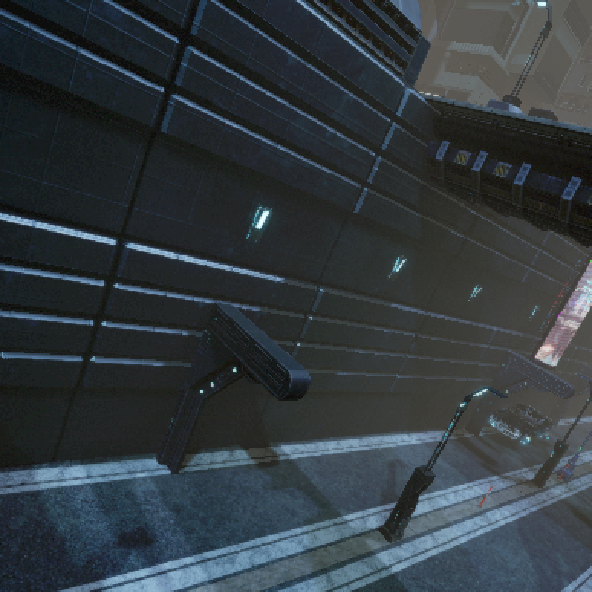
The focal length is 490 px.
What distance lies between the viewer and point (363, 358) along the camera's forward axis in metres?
17.5

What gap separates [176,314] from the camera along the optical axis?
12.2 meters

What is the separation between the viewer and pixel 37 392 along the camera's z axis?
444 inches

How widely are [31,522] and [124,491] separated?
223cm

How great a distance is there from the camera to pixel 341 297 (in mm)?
15461

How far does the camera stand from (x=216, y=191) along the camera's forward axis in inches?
463

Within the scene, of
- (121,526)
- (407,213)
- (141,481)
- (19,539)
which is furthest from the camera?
(407,213)

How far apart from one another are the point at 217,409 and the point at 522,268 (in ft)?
49.5

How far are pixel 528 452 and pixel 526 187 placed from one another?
1940cm

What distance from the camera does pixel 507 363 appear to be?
24.6m

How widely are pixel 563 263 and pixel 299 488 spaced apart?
1794 cm

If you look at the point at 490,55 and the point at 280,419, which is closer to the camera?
the point at 280,419

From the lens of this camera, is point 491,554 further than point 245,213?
Yes

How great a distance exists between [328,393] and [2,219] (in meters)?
11.5

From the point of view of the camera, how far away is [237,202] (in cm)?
1220

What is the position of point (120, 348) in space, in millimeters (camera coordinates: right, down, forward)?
(-4079, 1285, 11743)

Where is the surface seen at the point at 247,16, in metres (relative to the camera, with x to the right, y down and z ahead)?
(-0.93, -5.60, 10.52)

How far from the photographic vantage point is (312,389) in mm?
16562

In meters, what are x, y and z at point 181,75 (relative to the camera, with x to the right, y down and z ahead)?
(-2.18, -4.23, 10.13)

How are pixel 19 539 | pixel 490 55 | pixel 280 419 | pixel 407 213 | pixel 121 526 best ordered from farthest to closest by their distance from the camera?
pixel 490 55 > pixel 280 419 > pixel 407 213 > pixel 121 526 > pixel 19 539

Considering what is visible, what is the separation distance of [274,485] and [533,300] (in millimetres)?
16895

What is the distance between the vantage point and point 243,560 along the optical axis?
37.3ft

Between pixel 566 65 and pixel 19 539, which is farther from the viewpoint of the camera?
pixel 566 65
